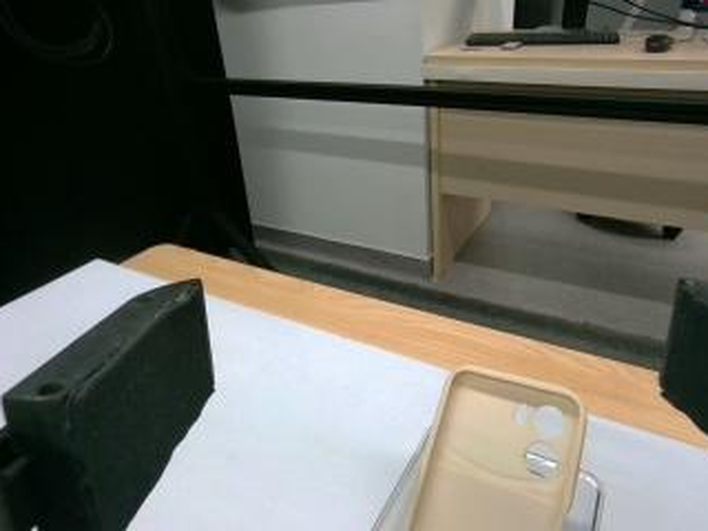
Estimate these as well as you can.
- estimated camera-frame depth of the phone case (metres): 0.26
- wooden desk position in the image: column 633, row 144
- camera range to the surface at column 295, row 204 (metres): 1.90
